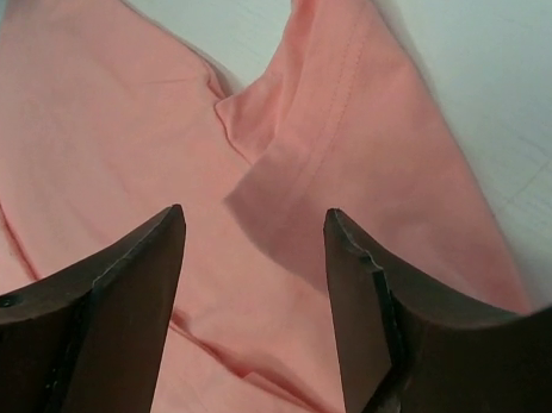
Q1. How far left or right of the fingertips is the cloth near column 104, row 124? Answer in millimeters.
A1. left by 120 millimeters

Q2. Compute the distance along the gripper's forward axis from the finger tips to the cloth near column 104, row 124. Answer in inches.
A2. ~6.3 inches

